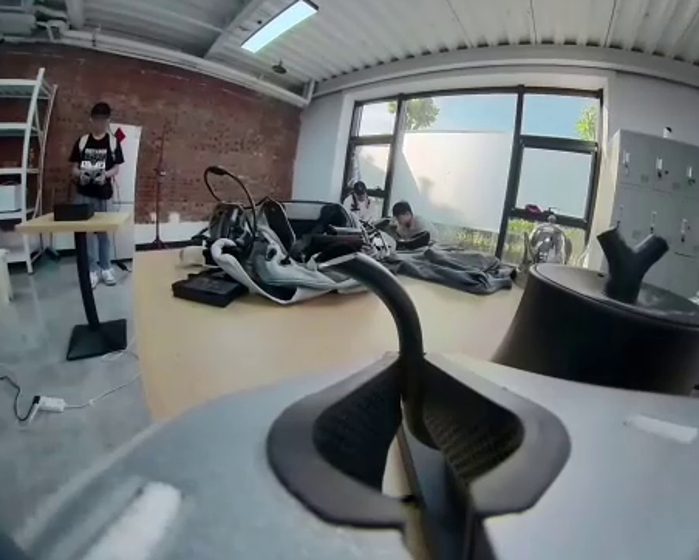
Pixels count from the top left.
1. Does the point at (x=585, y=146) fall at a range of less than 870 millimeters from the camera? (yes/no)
No
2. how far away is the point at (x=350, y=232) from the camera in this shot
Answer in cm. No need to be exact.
53 centimeters, roughly.
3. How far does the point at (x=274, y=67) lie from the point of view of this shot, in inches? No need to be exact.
That's 87 inches.
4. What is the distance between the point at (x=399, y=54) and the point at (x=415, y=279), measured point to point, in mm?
I'd say 3118 millimeters.
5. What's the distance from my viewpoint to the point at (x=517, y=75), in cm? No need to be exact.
Estimated at 141 centimeters.
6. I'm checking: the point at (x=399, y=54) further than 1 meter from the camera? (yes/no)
Yes
